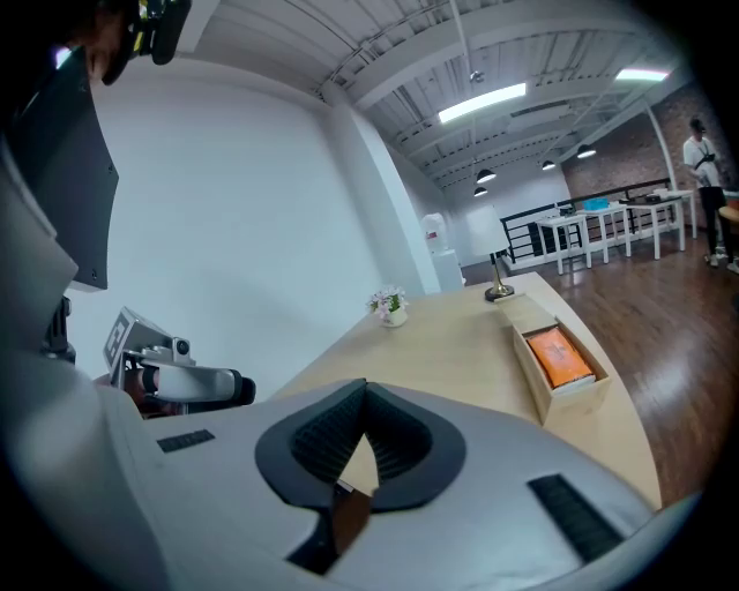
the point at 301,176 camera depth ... 94 cm
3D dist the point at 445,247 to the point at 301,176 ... 162 cm
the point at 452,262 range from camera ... 181 cm
